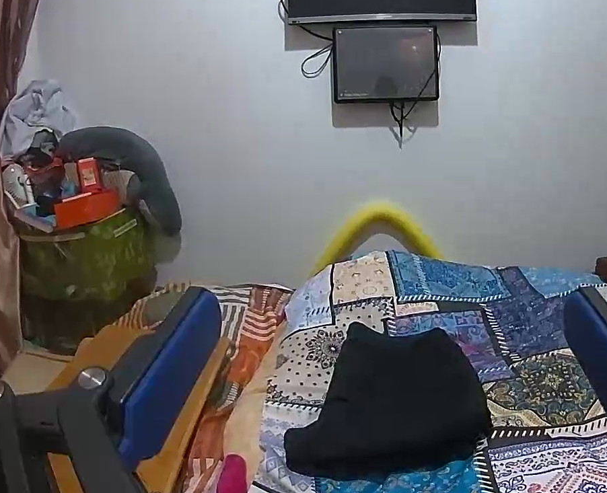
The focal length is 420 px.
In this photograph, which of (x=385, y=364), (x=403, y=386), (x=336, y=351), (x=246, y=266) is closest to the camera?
(x=403, y=386)

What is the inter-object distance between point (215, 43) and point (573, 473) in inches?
66.95

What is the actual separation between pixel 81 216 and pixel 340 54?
110.3 cm

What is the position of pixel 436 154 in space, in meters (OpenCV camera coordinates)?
(0.517, -0.357, 1.527)

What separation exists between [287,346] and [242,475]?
13.45 inches

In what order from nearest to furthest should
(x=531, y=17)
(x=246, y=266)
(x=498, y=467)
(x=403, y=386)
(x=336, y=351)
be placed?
(x=498, y=467) → (x=403, y=386) → (x=336, y=351) → (x=531, y=17) → (x=246, y=266)

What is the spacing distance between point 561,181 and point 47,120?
230.5 cm

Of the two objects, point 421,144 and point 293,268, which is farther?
point 293,268

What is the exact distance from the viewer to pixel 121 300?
147.2 cm

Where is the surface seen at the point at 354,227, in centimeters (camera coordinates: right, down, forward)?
(20.2, -7.5, 164.3)

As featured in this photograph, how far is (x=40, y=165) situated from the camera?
1491 millimetres

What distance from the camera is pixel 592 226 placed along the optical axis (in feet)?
5.06

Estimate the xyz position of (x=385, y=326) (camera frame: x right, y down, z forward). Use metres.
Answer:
(0.155, 0.159, 0.788)

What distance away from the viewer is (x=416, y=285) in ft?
2.80

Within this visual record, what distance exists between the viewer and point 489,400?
1.688ft

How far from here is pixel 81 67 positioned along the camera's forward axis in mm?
1593

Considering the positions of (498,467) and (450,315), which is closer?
(498,467)

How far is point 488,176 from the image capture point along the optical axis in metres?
1.53

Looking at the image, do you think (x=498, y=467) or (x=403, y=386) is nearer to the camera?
(x=498, y=467)

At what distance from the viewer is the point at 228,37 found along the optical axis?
1481mm

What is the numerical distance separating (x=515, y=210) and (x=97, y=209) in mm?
1644

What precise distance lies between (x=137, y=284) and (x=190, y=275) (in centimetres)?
29.4

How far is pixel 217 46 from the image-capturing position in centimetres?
149.8
